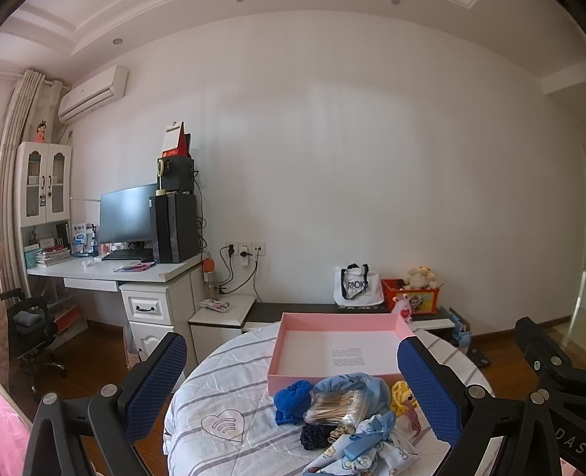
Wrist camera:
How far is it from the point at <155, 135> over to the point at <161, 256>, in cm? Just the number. 111.1
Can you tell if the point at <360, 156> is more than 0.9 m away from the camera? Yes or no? yes
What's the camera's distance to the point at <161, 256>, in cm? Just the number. 143.3
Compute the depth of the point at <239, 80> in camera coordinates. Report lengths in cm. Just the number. 169.8
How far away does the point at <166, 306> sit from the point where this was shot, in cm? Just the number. 123.2
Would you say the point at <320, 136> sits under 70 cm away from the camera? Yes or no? no
